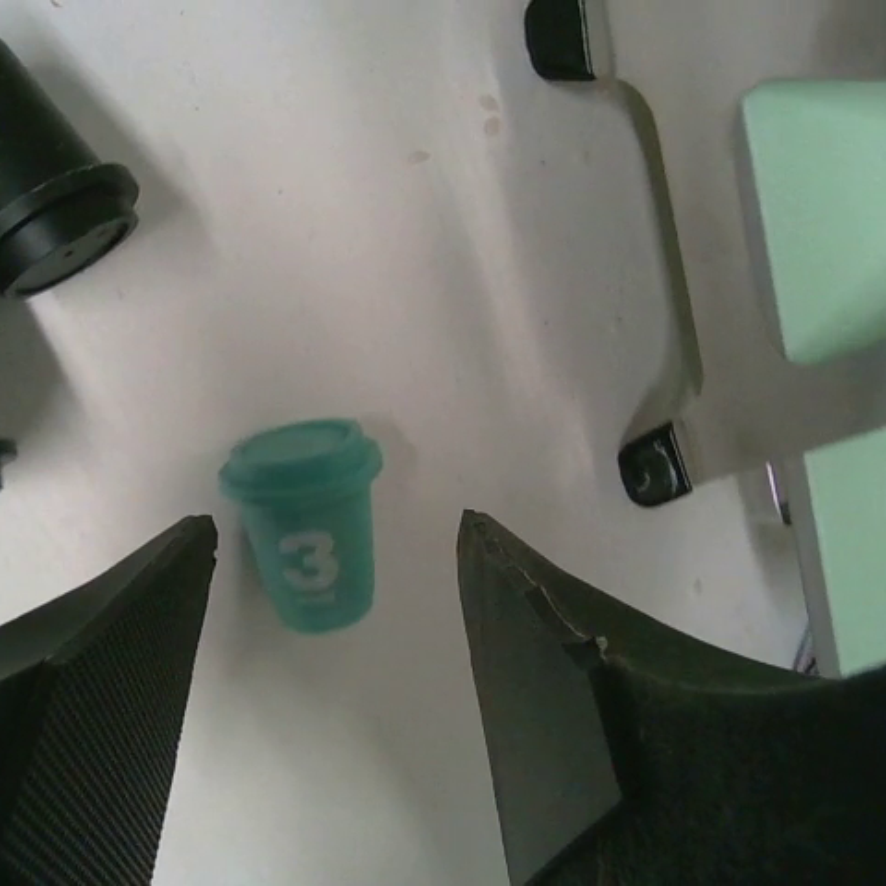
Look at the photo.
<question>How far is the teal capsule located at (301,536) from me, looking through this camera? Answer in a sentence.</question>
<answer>The camera depth at the teal capsule located at (301,536) is 15.0 centimeters.</answer>
